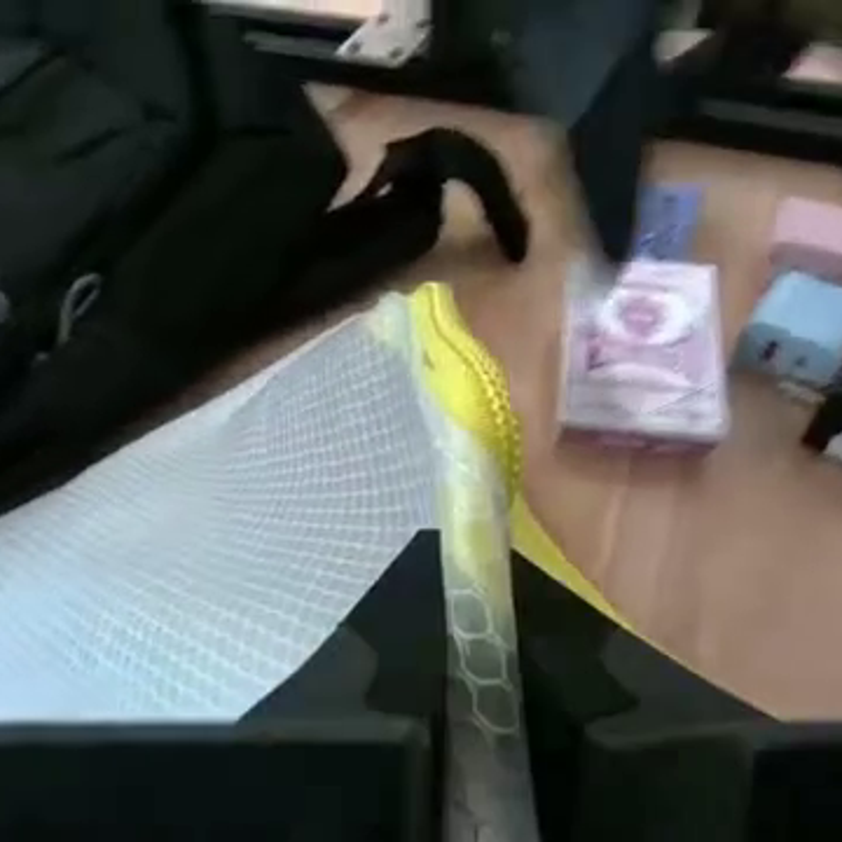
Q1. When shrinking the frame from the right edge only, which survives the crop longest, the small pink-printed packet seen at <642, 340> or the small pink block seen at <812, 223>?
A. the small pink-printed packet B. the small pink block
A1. A. the small pink-printed packet

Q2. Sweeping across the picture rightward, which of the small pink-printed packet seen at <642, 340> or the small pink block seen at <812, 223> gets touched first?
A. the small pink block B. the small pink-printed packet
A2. B. the small pink-printed packet

